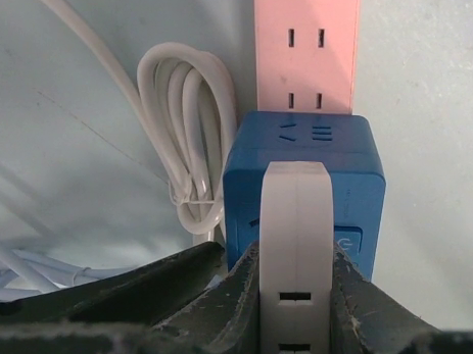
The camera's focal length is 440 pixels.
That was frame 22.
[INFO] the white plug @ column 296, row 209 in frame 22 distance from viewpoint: 10.2 centimeters
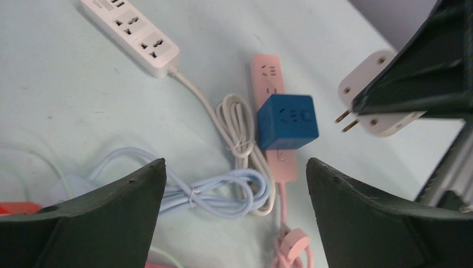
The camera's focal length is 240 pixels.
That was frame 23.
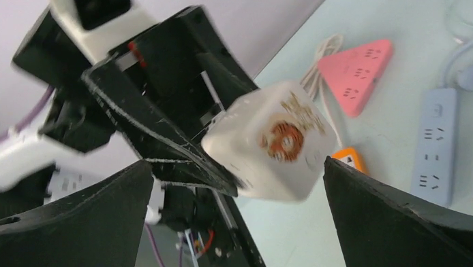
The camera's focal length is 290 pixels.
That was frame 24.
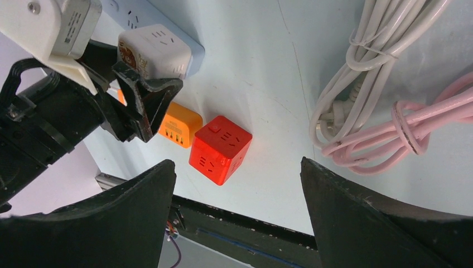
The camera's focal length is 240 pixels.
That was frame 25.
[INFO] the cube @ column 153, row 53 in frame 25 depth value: 24.0 centimeters
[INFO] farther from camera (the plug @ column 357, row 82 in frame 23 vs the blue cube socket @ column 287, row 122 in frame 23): The blue cube socket
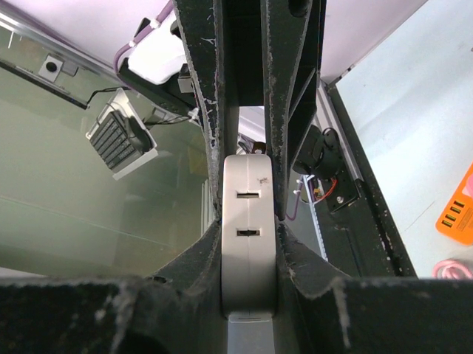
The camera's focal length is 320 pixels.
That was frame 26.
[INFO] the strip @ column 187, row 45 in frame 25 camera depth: 28.3 centimeters
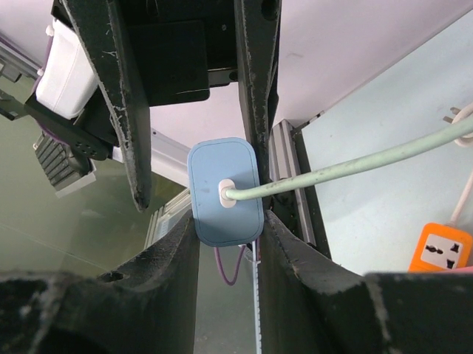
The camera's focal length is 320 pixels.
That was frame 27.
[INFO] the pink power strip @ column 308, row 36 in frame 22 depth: 18.9 centimeters
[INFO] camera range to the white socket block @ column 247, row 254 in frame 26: 9.7 centimeters
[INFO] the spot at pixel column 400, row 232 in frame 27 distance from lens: 43.9 centimeters
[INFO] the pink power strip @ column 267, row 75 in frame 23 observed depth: 37.6 centimeters
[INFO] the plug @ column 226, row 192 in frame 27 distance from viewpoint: 12.0 centimeters
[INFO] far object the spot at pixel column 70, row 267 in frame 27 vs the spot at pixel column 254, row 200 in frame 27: The spot at pixel column 70, row 267 in frame 27
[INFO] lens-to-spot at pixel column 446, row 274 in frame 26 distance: 42.6 centimeters
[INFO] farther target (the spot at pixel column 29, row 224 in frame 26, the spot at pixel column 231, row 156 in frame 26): The spot at pixel column 29, row 224 in frame 26
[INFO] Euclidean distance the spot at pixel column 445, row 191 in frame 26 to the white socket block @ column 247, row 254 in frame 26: 49.8 centimeters
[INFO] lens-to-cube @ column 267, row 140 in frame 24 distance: 15.4 centimeters
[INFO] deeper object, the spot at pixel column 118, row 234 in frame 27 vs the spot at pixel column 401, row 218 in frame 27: The spot at pixel column 118, row 234 in frame 27
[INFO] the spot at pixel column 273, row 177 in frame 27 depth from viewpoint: 71.2 centimeters
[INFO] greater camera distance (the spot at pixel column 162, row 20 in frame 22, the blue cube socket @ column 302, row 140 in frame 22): The spot at pixel column 162, row 20 in frame 22
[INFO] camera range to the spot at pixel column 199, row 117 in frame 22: 21.9 centimeters
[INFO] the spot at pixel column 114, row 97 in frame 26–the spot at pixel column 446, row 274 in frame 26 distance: 84.9 centimeters
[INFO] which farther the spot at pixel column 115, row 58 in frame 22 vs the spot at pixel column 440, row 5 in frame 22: The spot at pixel column 115, row 58 in frame 22
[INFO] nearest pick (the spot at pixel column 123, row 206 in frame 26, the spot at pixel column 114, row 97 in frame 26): The spot at pixel column 114, row 97 in frame 26
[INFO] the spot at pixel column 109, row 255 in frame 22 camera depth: 29.7 centimeters
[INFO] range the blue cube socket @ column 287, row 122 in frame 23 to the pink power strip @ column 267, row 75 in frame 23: 11.5 centimeters
